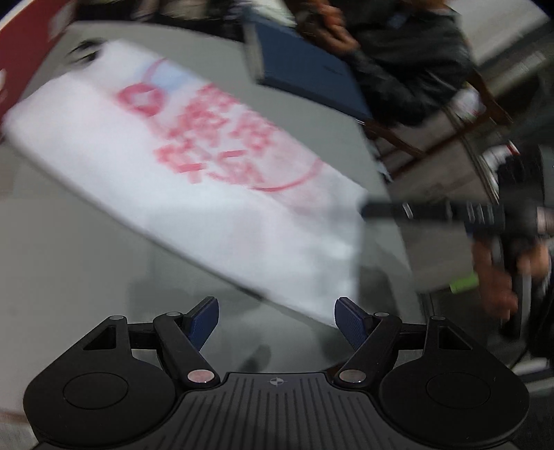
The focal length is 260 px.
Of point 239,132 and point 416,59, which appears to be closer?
point 239,132

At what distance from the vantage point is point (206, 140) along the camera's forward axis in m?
0.25

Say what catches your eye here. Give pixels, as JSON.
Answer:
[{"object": "white shopping bag", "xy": [180, 166]}]

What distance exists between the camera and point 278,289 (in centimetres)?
24.1

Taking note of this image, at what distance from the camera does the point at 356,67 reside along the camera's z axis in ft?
1.75

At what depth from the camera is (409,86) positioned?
1.799 ft

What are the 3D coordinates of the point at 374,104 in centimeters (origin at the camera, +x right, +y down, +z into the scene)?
(25.8, -37.8, 60.7)

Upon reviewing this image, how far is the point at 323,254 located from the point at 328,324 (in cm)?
7.6

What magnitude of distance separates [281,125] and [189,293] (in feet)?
0.79

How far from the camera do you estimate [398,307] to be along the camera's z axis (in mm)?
326

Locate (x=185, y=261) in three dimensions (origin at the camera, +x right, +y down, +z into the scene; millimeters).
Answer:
(-77, 16, 201)

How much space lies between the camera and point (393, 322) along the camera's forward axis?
92 millimetres

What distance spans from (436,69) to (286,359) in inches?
29.15

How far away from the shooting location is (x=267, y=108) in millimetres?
316

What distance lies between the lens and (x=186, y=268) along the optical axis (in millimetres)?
200

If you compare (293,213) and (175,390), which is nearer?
(175,390)

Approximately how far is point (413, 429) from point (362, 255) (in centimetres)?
28.9

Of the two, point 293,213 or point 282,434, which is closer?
point 282,434
